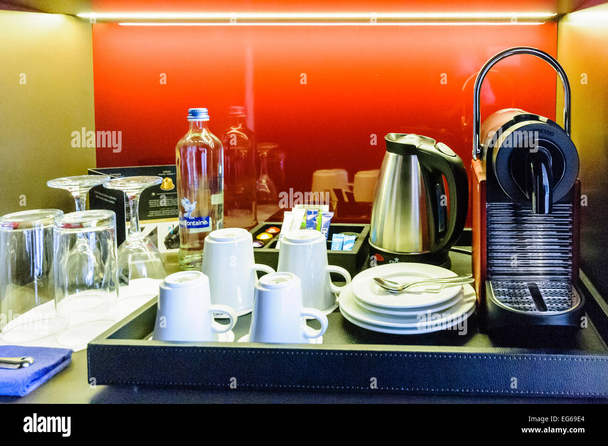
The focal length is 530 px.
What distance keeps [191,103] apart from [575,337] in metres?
1.11

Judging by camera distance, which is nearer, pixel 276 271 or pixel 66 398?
pixel 66 398

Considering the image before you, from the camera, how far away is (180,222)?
1.20m

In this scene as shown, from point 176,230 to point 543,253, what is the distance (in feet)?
2.74

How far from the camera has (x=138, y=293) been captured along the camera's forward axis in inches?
41.2

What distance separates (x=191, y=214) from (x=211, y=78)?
0.44 metres

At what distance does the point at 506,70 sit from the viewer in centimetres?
137

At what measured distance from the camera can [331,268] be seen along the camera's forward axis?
0.96 meters

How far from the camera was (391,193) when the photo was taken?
1.12 meters

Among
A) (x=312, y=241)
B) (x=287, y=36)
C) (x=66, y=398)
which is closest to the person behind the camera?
(x=66, y=398)

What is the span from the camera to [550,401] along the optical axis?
0.68 m

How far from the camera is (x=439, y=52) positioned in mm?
1383

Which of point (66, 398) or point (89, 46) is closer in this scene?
point (66, 398)

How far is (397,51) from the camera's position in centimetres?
139

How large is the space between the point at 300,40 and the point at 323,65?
0.09 metres

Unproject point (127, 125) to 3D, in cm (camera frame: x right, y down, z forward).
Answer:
(-49, -27, 149)

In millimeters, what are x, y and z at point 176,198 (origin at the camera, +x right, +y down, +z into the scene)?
(-315, -60, 1318)

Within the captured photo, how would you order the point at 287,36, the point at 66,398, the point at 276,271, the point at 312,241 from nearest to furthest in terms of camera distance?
the point at 66,398 < the point at 312,241 < the point at 276,271 < the point at 287,36

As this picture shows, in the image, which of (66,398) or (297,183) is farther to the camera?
(297,183)

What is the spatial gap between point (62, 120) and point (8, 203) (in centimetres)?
30

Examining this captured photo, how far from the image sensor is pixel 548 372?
68cm

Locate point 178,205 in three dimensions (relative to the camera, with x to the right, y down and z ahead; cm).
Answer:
(-29, -4, 122)

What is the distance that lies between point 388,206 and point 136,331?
57 centimetres
